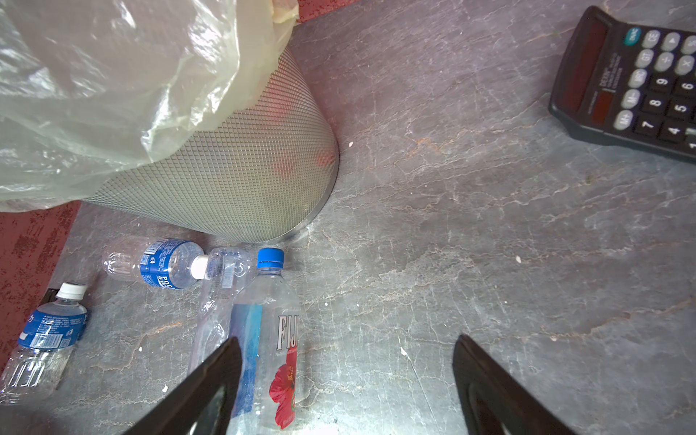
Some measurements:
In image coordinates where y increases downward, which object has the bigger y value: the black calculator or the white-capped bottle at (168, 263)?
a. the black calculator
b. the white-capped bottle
b.
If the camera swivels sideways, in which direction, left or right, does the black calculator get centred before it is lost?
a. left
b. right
b.
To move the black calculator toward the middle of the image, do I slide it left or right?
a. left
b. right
a.
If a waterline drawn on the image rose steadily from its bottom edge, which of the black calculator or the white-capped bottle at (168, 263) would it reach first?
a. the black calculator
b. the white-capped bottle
b.
